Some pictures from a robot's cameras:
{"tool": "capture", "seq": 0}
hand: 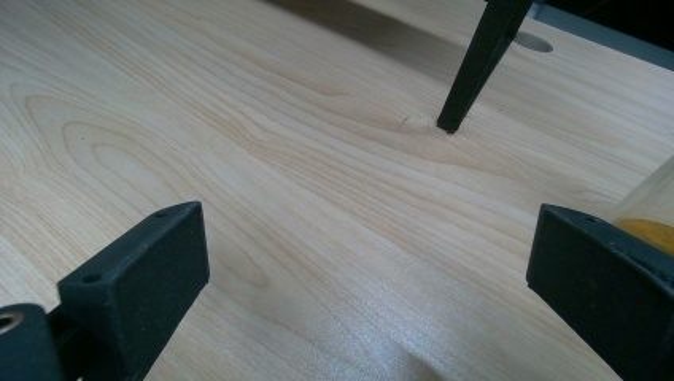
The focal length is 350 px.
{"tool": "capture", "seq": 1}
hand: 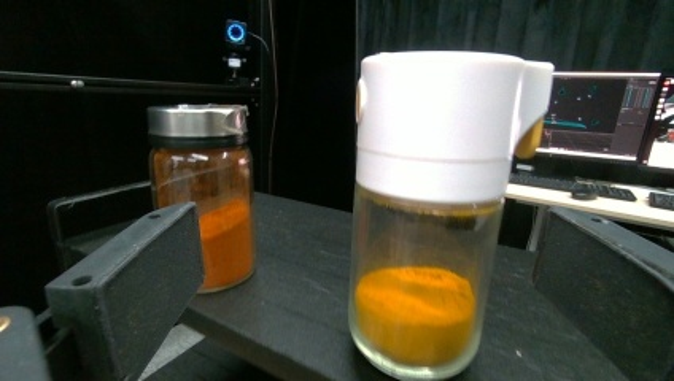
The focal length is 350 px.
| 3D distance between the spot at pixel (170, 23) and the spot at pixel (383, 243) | 111.2 cm. |
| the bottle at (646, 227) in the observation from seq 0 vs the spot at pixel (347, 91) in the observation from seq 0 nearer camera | The bottle at (646, 227) in the observation from seq 0. |
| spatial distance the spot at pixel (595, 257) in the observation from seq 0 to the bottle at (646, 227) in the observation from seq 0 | 9.0 cm. |
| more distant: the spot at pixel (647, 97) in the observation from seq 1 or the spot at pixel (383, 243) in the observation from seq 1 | The spot at pixel (647, 97) in the observation from seq 1. |
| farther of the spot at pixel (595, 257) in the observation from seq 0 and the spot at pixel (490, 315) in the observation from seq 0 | The spot at pixel (490, 315) in the observation from seq 0. |
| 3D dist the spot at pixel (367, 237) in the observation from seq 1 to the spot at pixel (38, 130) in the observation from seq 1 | 96.4 cm. |
